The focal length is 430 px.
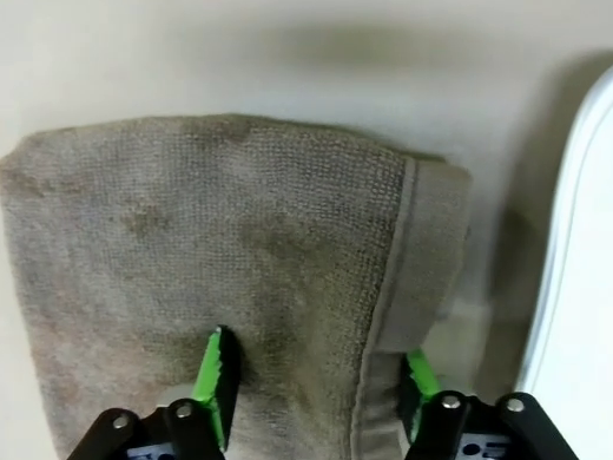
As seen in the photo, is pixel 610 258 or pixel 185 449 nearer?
pixel 185 449

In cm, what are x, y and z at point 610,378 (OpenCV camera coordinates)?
(11.9, 5.8, 13.1)

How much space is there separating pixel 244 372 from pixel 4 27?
17.5 cm

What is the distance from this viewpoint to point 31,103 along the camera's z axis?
146 millimetres

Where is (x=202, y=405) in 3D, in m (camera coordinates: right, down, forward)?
(-0.026, 0.044, 0.099)

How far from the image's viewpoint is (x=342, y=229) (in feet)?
0.382

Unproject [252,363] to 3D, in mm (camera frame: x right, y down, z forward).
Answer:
(-18, 45, 139)

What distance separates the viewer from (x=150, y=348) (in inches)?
5.79

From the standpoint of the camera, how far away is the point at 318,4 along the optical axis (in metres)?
0.117

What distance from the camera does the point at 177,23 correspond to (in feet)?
0.415

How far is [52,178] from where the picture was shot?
140 millimetres

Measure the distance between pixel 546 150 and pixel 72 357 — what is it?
0.197 metres

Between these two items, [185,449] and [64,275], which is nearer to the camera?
[185,449]

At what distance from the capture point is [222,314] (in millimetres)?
136

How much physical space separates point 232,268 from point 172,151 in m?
0.041

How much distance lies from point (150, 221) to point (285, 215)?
0.151 ft

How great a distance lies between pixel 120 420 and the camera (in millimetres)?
90

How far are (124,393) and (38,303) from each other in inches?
2.12

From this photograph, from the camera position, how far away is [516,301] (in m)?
0.131

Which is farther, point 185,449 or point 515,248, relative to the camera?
point 515,248

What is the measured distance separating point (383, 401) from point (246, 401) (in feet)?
0.159
